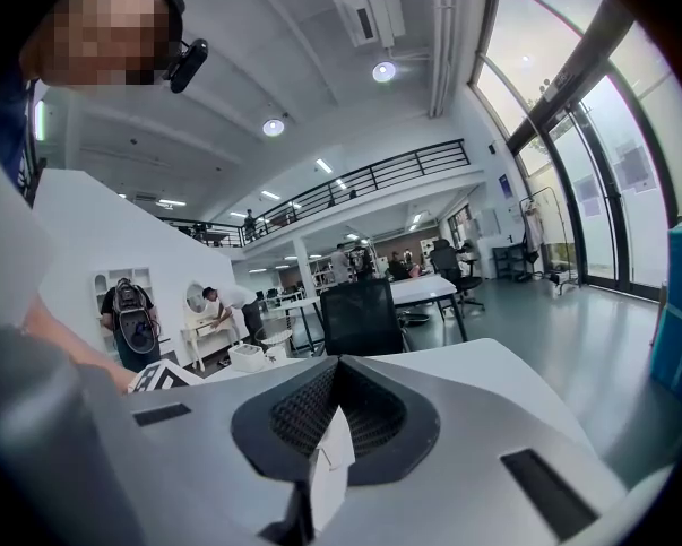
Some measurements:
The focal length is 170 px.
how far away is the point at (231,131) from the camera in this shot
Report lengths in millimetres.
~3150 millimetres.
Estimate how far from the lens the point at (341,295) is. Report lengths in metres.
~1.115 metres.
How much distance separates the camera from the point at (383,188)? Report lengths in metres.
~3.758 metres.
